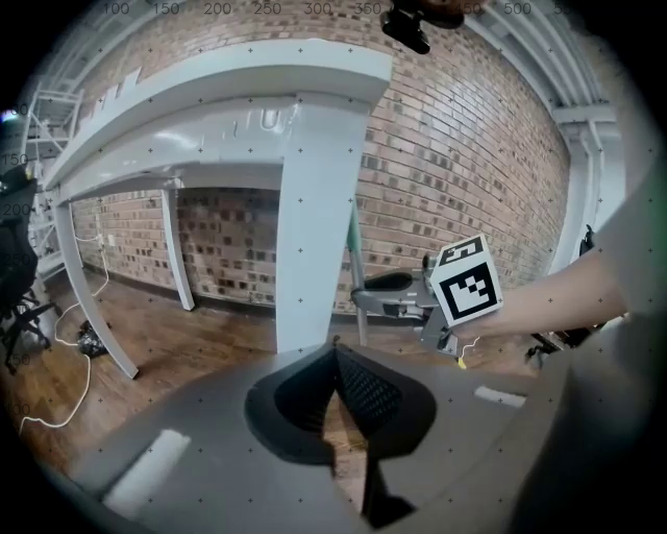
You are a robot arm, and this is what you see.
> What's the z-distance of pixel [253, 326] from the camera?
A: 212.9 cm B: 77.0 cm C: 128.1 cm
B
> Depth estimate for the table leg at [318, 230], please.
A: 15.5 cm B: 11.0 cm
B
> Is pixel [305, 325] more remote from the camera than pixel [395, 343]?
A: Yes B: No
B
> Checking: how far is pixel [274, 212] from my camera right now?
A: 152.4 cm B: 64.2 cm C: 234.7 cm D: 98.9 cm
B
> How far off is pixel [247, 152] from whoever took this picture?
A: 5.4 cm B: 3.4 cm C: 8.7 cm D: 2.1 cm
C
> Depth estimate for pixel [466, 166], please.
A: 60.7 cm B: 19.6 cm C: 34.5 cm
A
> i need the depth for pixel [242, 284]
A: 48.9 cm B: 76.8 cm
B
